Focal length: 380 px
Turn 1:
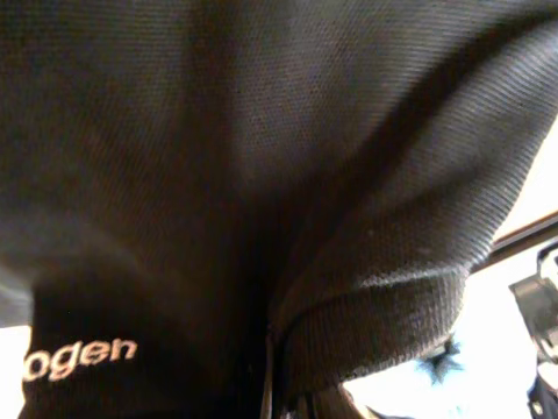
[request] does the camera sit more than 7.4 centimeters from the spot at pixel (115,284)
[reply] yes
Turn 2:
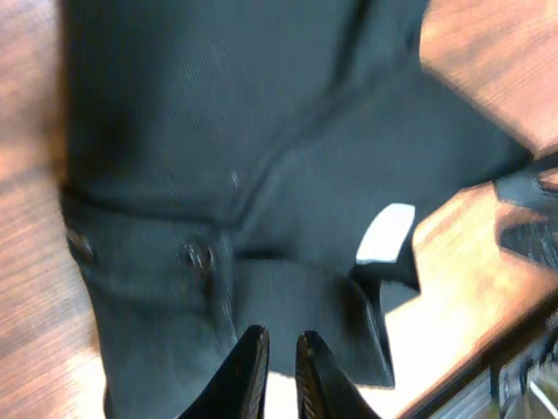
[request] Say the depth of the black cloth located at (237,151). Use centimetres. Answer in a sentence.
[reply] It's about 19.0 centimeters away.
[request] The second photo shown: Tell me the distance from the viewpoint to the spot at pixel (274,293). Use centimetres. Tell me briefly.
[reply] 23.0 centimeters or so.
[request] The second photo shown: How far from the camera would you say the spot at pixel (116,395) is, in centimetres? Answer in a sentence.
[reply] The camera is 19.6 centimeters from the spot at pixel (116,395).
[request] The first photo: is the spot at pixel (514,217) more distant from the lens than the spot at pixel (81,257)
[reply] yes
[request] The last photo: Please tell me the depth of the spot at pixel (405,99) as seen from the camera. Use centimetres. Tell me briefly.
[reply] Maybe 22.2 centimeters.
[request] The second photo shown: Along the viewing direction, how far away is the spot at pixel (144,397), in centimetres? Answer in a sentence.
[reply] The spot at pixel (144,397) sits about 20.2 centimeters away.
